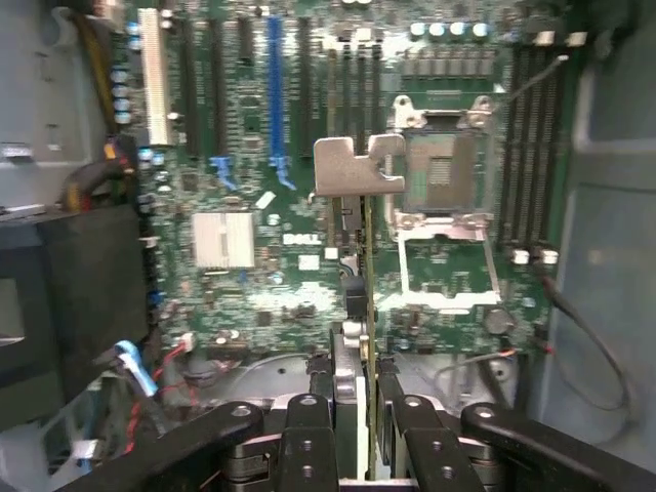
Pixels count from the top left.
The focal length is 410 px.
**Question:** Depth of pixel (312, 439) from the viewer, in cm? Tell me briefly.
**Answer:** Somewhere near 8.6 cm.

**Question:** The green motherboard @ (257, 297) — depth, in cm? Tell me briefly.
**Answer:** That's 31.6 cm.

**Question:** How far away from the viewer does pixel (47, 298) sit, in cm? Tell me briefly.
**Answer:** 19.6 cm from the camera.

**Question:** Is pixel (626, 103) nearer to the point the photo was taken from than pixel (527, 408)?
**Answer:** yes

